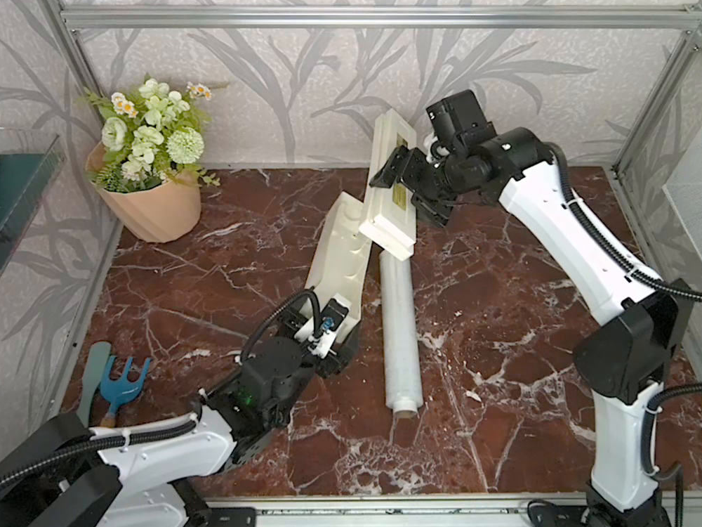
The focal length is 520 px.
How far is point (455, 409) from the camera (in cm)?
87.1
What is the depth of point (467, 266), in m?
1.057
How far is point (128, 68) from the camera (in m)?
1.065
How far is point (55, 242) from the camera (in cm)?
98.5
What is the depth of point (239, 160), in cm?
126.3
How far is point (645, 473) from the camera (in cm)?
60.8
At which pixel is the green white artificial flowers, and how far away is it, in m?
(154, 136), 0.883 m
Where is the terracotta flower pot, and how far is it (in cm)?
(168, 210), 97.0 cm
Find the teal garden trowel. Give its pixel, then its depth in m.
(98, 357), 0.916 m
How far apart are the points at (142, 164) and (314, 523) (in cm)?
64.0
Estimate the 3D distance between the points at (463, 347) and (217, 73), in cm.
73.4
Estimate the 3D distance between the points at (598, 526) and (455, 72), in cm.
82.3
